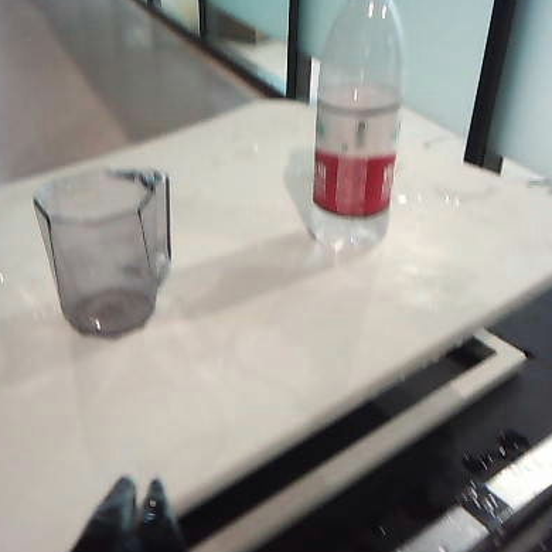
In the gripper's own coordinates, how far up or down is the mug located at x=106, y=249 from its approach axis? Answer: Shift 12.3 cm down.
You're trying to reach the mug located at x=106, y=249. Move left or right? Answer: I'd say left.
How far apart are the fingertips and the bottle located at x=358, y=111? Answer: Looks like 42.7 cm.
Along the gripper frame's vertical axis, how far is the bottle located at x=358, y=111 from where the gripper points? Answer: It's 6.4 cm down in the gripper's frame.
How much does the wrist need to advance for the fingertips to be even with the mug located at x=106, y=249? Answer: Still 29.7 cm.
